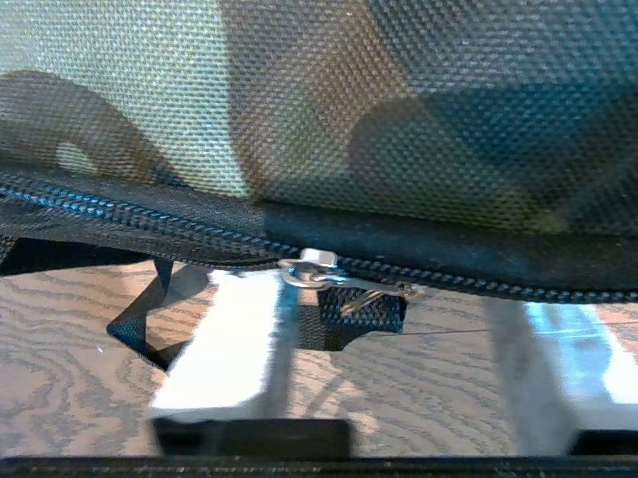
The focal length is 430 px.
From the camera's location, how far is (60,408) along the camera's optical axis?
0.368m

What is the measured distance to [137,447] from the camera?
344mm

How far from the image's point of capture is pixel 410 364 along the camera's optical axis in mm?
247

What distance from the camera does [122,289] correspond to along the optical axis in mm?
314

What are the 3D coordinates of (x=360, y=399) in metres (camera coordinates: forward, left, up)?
(0.264, -0.026, -0.099)

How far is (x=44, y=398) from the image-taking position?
1.218 feet

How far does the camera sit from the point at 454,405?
243 millimetres

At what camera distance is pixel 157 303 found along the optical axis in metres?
0.305

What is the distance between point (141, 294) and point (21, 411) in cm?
18.8

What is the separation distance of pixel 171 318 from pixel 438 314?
0.597 feet

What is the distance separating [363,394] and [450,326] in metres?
0.072

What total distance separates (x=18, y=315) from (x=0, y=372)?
0.217 ft

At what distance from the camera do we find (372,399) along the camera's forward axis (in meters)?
0.261

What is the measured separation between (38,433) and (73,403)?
60mm

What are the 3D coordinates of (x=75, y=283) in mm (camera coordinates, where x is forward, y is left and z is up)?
(329, 177, -33)

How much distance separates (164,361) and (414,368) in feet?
0.586

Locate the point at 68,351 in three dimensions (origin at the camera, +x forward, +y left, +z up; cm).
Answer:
(34.8, 19.3, -8.8)

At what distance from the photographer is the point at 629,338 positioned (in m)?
0.202
